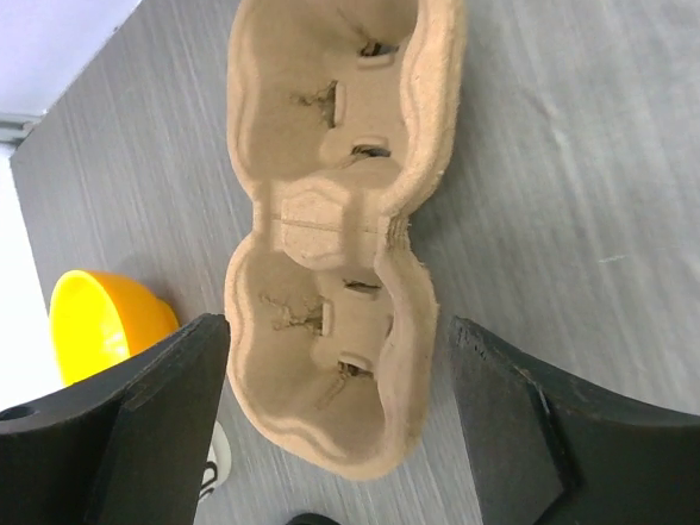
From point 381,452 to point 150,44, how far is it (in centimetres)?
30.4

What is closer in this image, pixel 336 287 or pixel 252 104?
pixel 252 104

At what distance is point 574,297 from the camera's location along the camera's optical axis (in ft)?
0.592

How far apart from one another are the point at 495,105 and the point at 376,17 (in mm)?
59

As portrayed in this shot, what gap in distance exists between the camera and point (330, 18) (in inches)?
7.49

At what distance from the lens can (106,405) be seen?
77mm

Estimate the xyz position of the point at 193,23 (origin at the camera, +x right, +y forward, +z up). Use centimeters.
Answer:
(-9.8, 29.1, 15.0)

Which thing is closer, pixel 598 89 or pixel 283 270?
pixel 598 89

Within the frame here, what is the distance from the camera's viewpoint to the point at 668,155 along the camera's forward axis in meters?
0.158

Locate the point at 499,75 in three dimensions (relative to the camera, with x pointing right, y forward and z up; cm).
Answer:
(6.0, 18.7, 7.5)

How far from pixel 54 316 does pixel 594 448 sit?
1.249 ft

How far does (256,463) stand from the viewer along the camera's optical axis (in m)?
0.307

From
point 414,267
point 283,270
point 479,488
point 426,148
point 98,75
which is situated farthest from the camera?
point 98,75

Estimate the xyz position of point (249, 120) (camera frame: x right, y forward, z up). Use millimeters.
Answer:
(-44, 203, 61)

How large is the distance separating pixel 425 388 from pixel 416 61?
115 mm

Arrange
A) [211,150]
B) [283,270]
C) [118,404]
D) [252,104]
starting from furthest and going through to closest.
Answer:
[211,150]
[283,270]
[252,104]
[118,404]

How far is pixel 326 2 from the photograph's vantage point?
7.17 inches

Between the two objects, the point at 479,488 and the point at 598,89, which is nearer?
the point at 479,488

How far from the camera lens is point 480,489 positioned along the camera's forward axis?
0.380 ft

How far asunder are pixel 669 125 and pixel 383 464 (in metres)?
0.158

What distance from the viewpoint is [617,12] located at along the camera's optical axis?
162 millimetres

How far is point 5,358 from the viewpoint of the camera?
18.95 inches

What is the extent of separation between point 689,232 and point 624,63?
0.062 m
